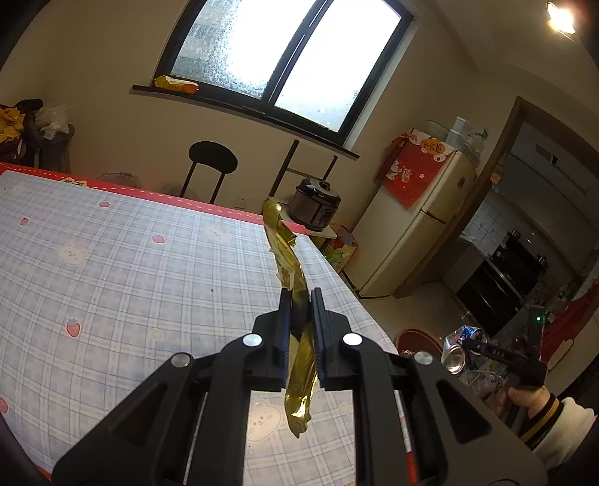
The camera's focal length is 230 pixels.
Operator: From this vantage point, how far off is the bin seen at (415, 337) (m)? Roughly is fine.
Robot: I'd estimate 0.58 meters.
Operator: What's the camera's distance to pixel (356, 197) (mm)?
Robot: Approximately 1916 millimeters.
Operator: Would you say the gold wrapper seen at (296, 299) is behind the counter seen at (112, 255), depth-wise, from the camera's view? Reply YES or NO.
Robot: NO
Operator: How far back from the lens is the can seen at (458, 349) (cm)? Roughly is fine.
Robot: The can seen at (458, 349) sits about 29 centimeters away.
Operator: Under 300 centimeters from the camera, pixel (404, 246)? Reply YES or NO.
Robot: YES
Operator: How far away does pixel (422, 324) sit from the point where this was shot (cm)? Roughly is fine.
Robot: Approximately 191 centimeters.
